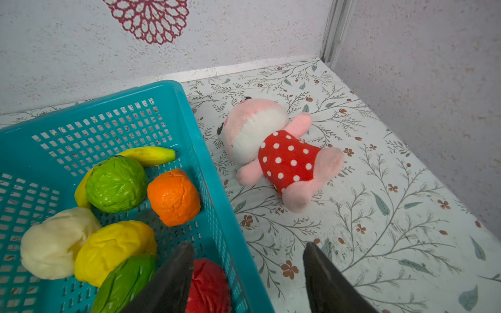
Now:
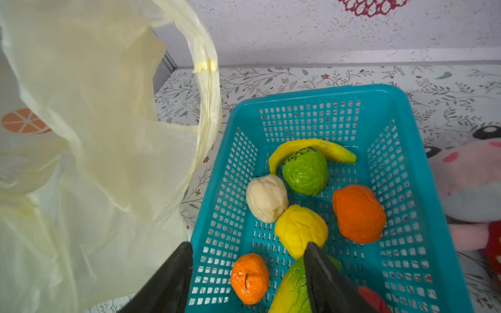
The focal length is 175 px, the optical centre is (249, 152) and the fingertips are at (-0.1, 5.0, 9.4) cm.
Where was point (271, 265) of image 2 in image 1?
out of view
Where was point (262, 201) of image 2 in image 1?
[42, 247]
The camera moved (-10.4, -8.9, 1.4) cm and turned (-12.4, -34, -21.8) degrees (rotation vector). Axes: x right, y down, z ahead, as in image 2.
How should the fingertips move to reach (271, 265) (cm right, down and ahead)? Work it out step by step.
Same point in image 1: out of view, so can't triangulate
Estimated depth ≈ 27.1 cm
Right of the camera ≈ 3.4 cm
Down from the camera ≈ 16.4 cm
Offset = (right, down, depth) − fingertips = (3.4, 16.4, 27.1) − (-0.1, 5.0, 9.4) = (3.5, 11.4, 17.7) cm
Between the fingers? no
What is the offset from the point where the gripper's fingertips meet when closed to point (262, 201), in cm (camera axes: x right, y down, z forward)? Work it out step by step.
Same point in image 1: (42, 247)
Lens distortion: small
Without the rotation = (42, 247) rotated by (12.4, 34, 21.8) degrees = (196, 143)
Disparity in x = 196 − 262 = -66 px
Pixels from centre = 196 − 249 = -53 px
Depth = (focal length × move right − pixels from centre × move ahead) / disparity = (175 × (-10.4) − (-53) × 1.4) / (-66) = (-1820 − (-74.2)) / (-66) = -1745.8 / (-66) = 26.5 cm
Right of the camera ≈ 2.1 cm
Down from the camera ≈ 7.0 cm
Offset = (right, down, depth) − fingertips = (2.1, 7.0, 26.5) − (-0.1, 5.0, 9.4) = (2.2, 2.0, 17.1) cm
Between the fingers? no
